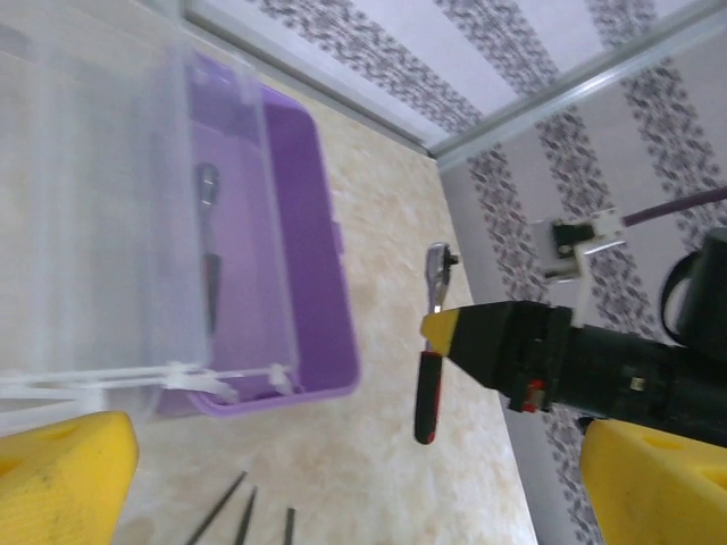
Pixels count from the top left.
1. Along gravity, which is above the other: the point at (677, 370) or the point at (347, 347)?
point at (677, 370)
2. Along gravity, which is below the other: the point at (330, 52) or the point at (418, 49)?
point at (330, 52)
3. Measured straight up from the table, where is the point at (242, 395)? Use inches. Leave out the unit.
3
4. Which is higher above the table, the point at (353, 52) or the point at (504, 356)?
point at (504, 356)
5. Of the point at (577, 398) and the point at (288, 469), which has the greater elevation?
point at (577, 398)
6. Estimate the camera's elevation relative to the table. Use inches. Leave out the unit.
12
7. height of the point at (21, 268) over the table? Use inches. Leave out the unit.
0
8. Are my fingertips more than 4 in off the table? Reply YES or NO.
YES.
